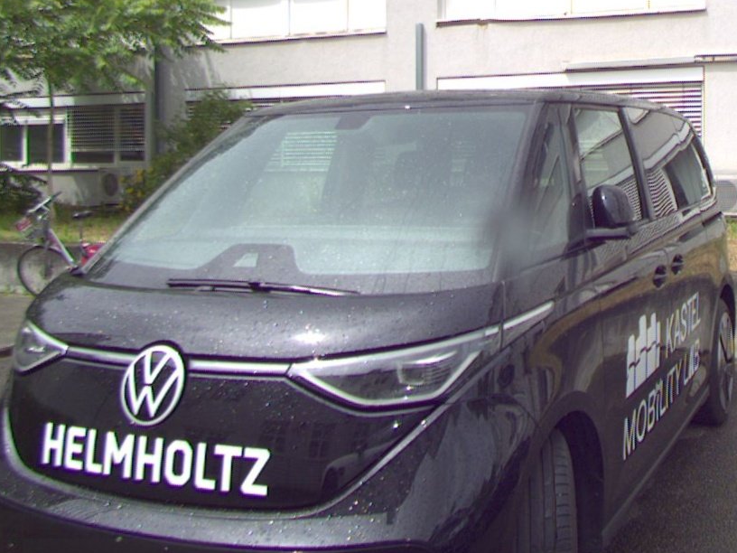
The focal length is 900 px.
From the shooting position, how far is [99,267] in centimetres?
334

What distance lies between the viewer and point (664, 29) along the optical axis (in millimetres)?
12022

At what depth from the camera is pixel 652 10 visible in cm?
1211

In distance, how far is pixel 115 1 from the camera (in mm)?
12392

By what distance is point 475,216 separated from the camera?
5.26m

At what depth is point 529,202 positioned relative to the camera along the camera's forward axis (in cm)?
292

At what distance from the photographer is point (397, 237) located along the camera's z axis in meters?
4.70

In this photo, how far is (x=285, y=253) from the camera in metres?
3.00

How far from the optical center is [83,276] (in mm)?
3440
